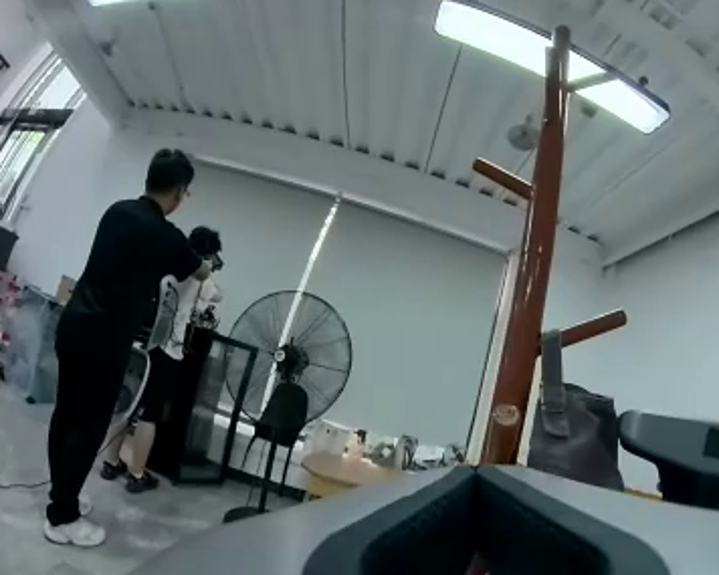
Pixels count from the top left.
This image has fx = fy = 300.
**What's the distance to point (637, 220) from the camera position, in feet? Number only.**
6.2

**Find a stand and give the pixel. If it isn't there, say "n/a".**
(538, 287)

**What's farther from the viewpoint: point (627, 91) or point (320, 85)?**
point (320, 85)

